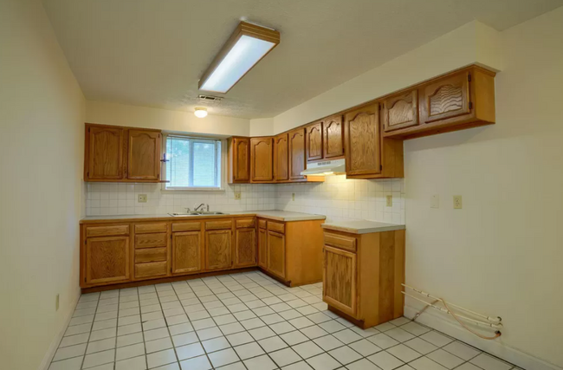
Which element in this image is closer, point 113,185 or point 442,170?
point 442,170

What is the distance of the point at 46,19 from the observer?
2029mm

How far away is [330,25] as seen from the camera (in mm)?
2154

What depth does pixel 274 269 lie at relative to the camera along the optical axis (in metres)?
4.10

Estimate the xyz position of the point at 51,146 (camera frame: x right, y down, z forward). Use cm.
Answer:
(-168, -28, 221)

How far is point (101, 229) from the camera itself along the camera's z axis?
369cm

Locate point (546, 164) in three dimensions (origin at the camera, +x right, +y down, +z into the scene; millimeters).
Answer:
(1755, -138, 2012)

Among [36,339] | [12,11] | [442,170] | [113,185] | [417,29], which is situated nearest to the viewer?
[12,11]

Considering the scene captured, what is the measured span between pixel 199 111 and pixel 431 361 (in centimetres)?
370

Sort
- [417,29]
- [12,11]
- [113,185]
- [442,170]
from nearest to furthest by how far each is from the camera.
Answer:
[12,11] → [417,29] → [442,170] → [113,185]

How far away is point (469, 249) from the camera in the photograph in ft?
8.01

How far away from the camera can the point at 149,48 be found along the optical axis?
2496mm

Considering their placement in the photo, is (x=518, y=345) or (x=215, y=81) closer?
(x=518, y=345)

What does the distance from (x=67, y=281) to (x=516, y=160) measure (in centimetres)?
388

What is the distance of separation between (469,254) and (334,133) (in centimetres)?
181

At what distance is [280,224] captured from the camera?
3.95m

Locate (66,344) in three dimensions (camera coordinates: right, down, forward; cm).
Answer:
(-170, 126, 240)

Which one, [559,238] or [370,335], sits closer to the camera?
[559,238]

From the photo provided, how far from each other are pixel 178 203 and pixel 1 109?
11.0 feet

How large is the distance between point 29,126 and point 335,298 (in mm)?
2718

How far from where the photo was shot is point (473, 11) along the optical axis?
2.01 m

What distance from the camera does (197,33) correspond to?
2260 mm

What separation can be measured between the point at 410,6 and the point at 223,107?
280 cm
